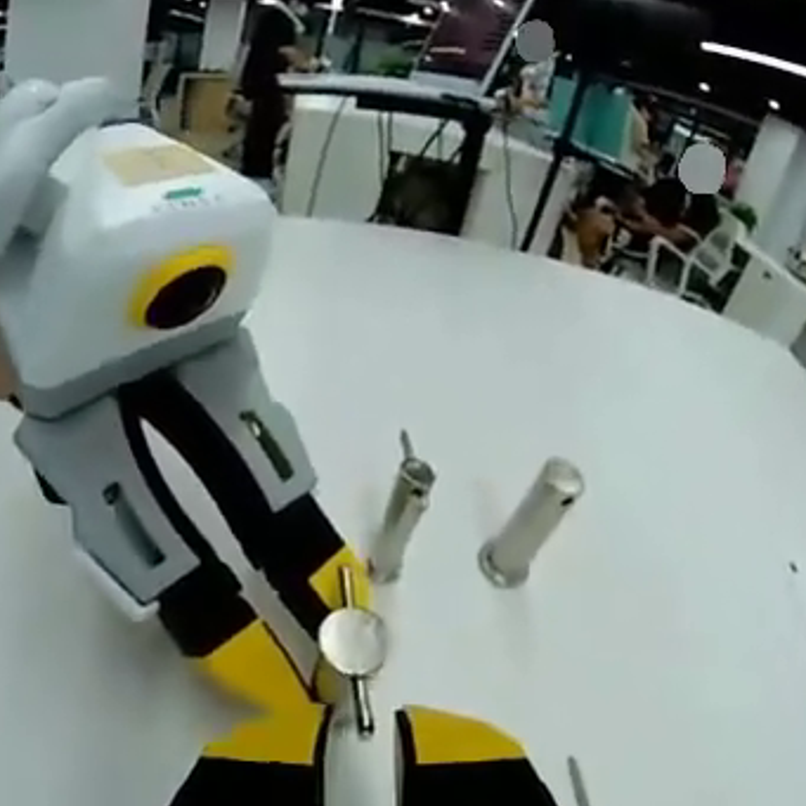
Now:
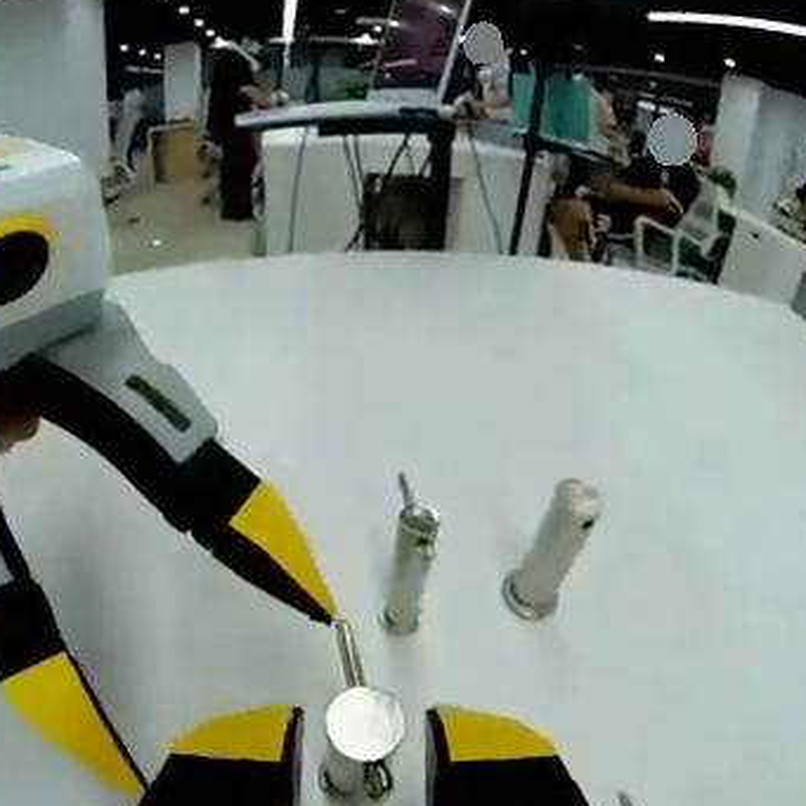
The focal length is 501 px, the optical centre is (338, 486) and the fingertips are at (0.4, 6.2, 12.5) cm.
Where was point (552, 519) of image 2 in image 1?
[535, 493]
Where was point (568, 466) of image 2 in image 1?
[557, 448]
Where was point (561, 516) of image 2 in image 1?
[544, 491]
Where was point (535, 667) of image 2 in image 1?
[500, 632]
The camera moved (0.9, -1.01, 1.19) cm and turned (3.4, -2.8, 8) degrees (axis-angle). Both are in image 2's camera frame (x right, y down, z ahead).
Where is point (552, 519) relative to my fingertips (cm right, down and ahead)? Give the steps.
In image 1: (535, 493)
Lens distortion: too large to triangulate
Depth ≈ 17.1 cm
Right of the camera ≈ 7.8 cm
Down from the camera ≈ 1.2 cm
From the fingertips = (right, down, depth) - fingertips = (7.8, 1.2, 17.1) - (0.4, 6.2, 12.5) = (7.4, -5.0, 4.6) cm
Between the fingers? no
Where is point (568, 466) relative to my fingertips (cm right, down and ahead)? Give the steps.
In image 1: (557, 448)
Lens distortion: too large to triangulate
Depth ≈ 26.9 cm
Right of the camera ≈ 13.4 cm
Down from the camera ≈ -1.1 cm
From the fingertips = (right, down, depth) - fingertips = (13.4, -1.1, 26.9) - (0.4, 6.2, 12.5) = (13.0, -7.3, 14.4) cm
Between the fingers? no
